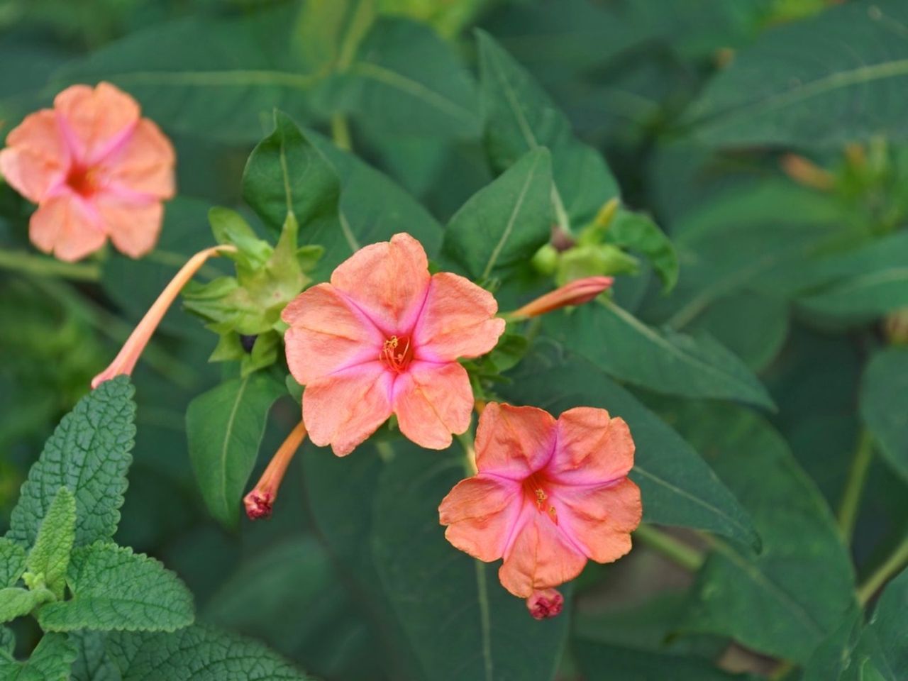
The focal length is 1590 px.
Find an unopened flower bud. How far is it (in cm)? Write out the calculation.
Position in the image: (564, 297)
Endpoints: (506, 317), (613, 279)
Size in the image = √((613 - 506)² + (317 - 279)²) = 114 px
Physical size ≈ 1.5 cm
Depth = focal length · physical size / size in the image = 1590 · 1.5 / 114 = 20.9 cm
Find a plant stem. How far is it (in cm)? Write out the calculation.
Position in the image: (855, 486)
Endpoints: (845, 543), (867, 430)
Size in the image = √((867 - 845)² + (543 - 430)²) = 115 px
Physical size ≈ 2.1 cm
Depth = focal length · physical size / size in the image = 1590 · 2.1 / 115 = 29.0 cm
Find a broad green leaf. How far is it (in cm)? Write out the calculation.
Position in the image: (784, 535)
Endpoints: (732, 407), (797, 661)
Size in the image = √((797 - 732)² + (661 - 407)²) = 262 px
Physical size ≈ 4.2 cm
Depth = focal length · physical size / size in the image = 1590 · 4.2 / 262 = 25.5 cm
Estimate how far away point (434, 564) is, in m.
0.23
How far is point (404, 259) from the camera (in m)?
0.20
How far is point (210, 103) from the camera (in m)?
0.28
